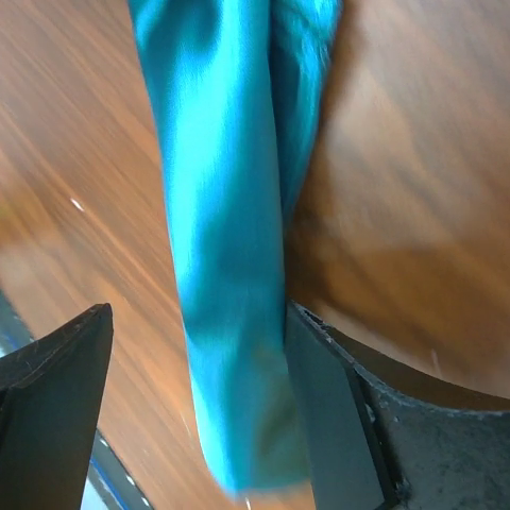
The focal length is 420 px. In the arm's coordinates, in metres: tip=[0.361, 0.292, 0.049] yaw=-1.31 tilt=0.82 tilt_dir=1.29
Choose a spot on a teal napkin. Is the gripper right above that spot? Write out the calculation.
Teal napkin: at (235, 68)
Where the gripper would land: (195, 311)
Gap right in the picture ≈ 0.004 m
Gap up in the picture ≈ 0.079 m
Picture right, in the arm's axes = (cos(yaw), sin(yaw)) = (cos(-1.31), sin(-1.31)) = (0.258, -0.966)
Picture up, in the arm's axes = (-sin(yaw), cos(yaw)) = (0.966, 0.258)
Move = gap right × picture right + gap up × picture up = 0.004 × (0.258, -0.966) + 0.079 × (0.966, 0.258) = (0.077, 0.017) m
Goal = tip + move = (0.361, 0.292) + (0.077, 0.017) = (0.438, 0.309) m
Length of the move = √(0.077² + 0.017²) = 0.079 m
Lined up (within 0.02 m)? 0.079 ≥ 0.02, so no
